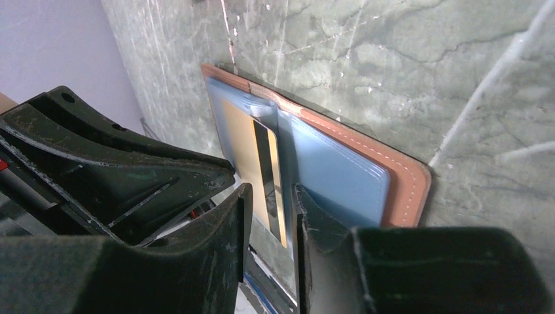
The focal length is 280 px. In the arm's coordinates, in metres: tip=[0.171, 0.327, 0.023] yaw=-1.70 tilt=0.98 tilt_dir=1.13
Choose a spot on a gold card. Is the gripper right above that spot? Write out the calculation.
Gold card: at (253, 139)
Spot straight below the gripper: (280, 187)
Gap right in the picture ≈ -0.023 m
Gap up in the picture ≈ 0.019 m
Picture right, in the arm's axes = (cos(yaw), sin(yaw)) = (cos(-1.70), sin(-1.70)) = (-0.129, -0.992)
Picture up, in the arm's axes = (-sin(yaw), cos(yaw)) = (0.992, -0.129)
Move = gap right × picture right + gap up × picture up = -0.023 × (-0.129, -0.992) + 0.019 × (0.992, -0.129) = (0.022, 0.020) m
Goal = tip + move = (0.171, 0.327) + (0.022, 0.020) = (0.193, 0.347) m
Distance to move = √(0.022² + 0.020²) = 0.030 m
Lined up (within 0.02 m)? 0.030 ≥ 0.02, so no
